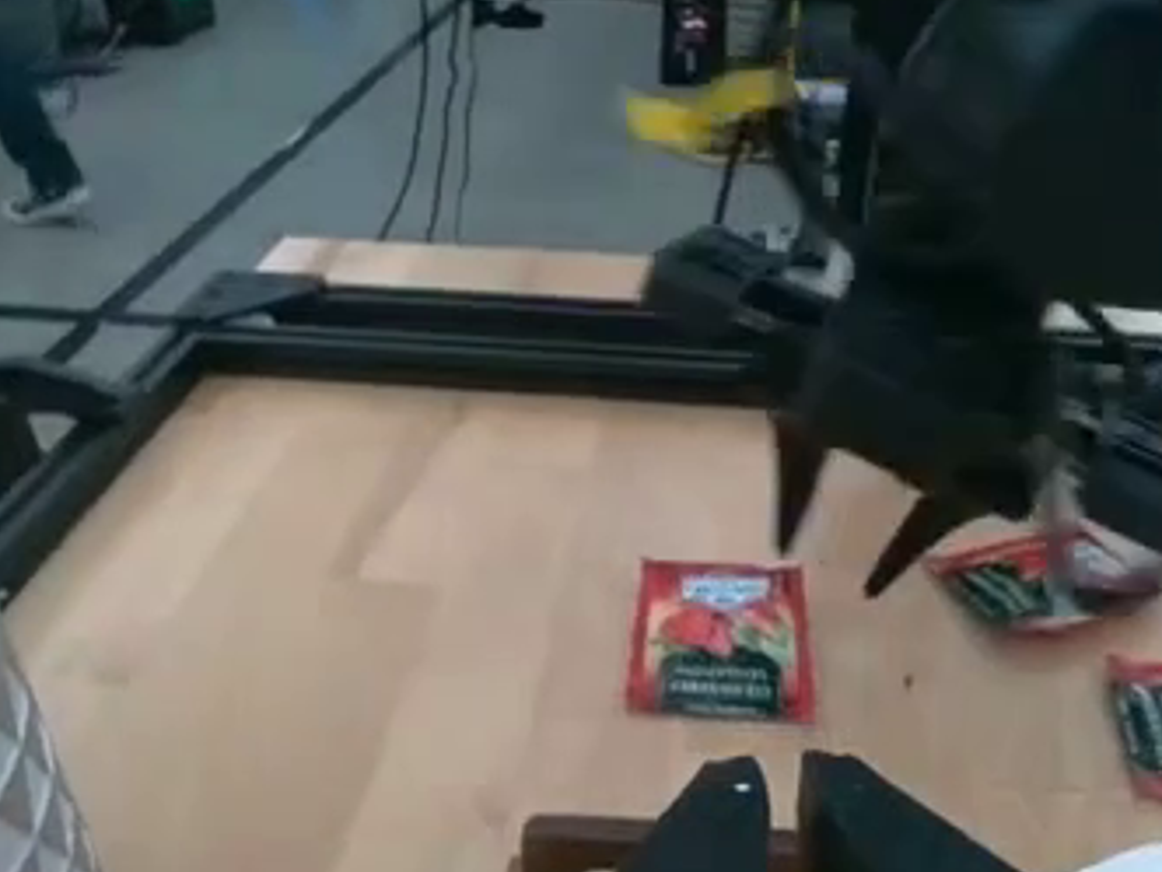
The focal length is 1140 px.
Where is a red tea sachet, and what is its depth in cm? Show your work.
Position in the image: (719, 625)
Opposite edges: (636, 636), (808, 644)
Size in the image = √((808 − 636)² + (644 − 636)²) = 172 px
Real size ≈ 6.3 cm
Depth = focal length × real size / size in the image = 1140 × 6.3 / 172 = 41.8 cm
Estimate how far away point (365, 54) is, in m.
4.233
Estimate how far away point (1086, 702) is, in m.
0.394
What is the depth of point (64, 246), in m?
2.785
